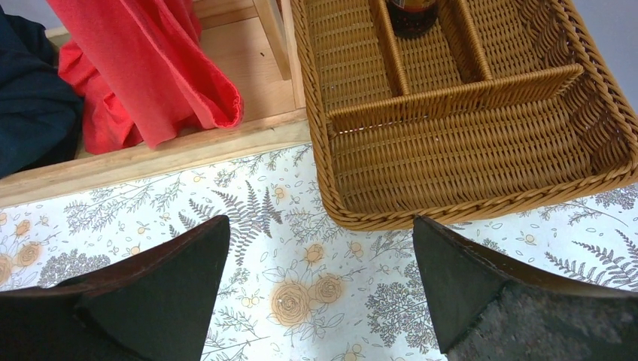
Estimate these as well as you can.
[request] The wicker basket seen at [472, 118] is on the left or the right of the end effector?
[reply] right
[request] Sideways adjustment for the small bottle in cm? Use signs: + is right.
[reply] 10.6
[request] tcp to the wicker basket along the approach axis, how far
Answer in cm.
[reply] 21.2
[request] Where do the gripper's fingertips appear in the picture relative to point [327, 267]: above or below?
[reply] above
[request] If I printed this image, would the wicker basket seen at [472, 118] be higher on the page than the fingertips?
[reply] yes
